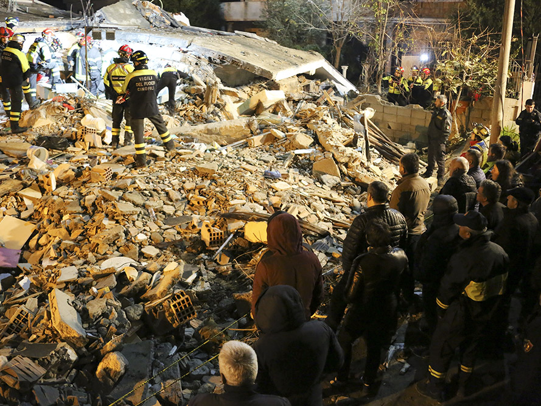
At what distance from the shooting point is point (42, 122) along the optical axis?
900 cm

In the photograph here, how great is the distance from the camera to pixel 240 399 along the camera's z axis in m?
2.05

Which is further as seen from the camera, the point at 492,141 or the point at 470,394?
the point at 492,141

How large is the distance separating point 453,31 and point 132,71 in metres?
13.0

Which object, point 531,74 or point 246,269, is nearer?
point 246,269

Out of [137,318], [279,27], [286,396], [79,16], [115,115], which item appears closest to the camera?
[286,396]

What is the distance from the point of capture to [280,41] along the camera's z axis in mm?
21922

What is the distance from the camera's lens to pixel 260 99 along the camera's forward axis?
1127 centimetres

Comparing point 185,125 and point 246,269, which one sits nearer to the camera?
point 246,269

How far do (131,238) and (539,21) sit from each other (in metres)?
14.7

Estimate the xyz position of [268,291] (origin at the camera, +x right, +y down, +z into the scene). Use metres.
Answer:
(-0.01, 0.47, 2.48)

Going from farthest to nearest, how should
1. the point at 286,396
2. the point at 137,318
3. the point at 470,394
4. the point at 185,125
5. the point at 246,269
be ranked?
the point at 185,125
the point at 246,269
the point at 137,318
the point at 470,394
the point at 286,396

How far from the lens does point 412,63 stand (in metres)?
17.6

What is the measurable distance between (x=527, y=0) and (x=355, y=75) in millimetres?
8156

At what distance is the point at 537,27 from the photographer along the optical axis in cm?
1465

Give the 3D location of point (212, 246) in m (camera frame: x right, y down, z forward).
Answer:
(-0.73, 0.55, 5.91)

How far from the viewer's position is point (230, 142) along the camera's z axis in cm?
955

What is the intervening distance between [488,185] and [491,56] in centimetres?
1030

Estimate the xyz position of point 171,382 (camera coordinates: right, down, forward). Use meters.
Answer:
(-0.83, 1.52, 3.95)

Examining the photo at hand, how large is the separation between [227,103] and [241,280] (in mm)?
6904

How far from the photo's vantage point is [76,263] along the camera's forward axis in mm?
5491

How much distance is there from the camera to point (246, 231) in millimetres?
5824

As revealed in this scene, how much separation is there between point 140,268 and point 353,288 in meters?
2.86
